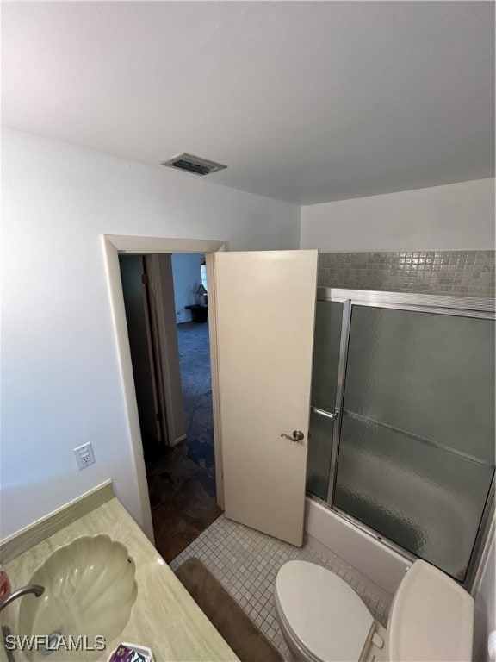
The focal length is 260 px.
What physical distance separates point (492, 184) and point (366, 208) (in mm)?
650

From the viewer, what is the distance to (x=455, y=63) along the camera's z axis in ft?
1.88

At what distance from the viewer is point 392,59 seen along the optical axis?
0.56m

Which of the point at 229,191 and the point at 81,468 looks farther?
the point at 229,191

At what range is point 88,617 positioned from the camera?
1.04 m

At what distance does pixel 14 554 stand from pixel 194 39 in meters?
1.78

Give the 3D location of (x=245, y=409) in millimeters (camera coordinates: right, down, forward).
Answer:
(-14, 507, 1696)

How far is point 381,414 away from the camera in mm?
1467

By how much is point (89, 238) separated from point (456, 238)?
190 cm

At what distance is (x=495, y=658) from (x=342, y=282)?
183cm

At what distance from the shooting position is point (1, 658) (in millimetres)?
804

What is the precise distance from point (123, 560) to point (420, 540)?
5.03 ft

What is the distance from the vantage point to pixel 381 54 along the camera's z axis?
0.55m

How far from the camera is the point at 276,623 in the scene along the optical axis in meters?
1.41

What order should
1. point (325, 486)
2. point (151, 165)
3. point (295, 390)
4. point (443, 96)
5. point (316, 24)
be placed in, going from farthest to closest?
point (325, 486)
point (295, 390)
point (151, 165)
point (443, 96)
point (316, 24)

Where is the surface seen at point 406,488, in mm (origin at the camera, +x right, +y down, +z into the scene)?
(882, 873, 1464)

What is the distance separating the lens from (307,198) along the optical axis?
1.90m

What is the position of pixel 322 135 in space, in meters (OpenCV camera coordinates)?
(0.26, -0.69, 0.93)

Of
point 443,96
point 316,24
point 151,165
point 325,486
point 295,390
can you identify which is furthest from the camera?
point 325,486

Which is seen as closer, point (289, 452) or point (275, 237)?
point (289, 452)

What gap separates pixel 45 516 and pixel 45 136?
4.93 feet

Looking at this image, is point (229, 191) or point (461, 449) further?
point (229, 191)

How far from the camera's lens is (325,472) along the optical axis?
1799 mm
